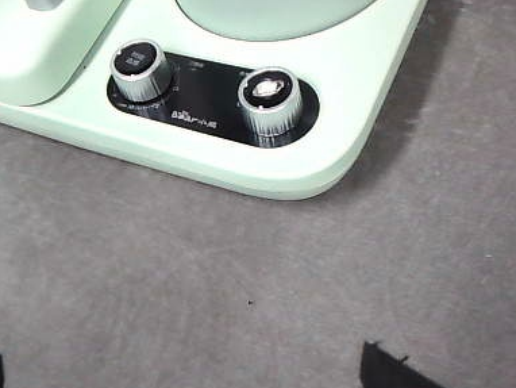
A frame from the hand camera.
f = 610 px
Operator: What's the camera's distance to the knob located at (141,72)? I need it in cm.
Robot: 35.5 cm.
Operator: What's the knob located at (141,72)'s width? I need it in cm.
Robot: 3.2 cm.
